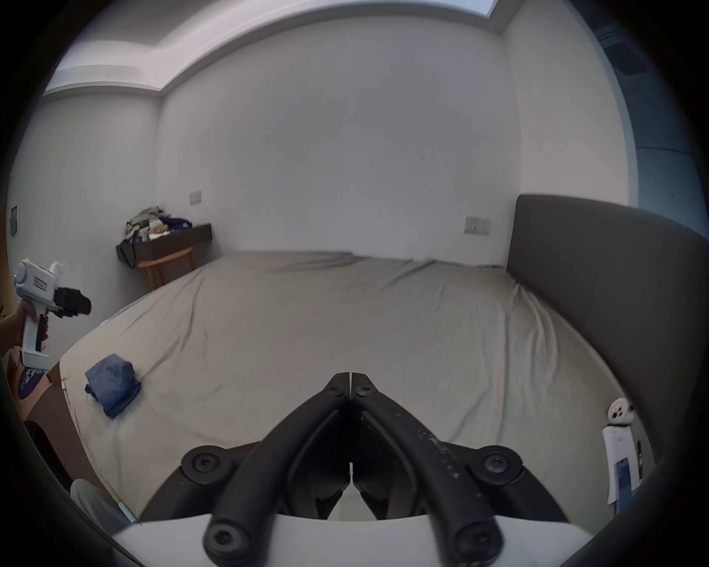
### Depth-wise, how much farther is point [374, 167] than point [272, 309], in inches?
16.4

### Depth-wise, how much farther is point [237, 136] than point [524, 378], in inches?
30.6

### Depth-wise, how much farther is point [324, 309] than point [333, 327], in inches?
3.9

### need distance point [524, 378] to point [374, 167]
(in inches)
48.7

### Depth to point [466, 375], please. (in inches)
16.7

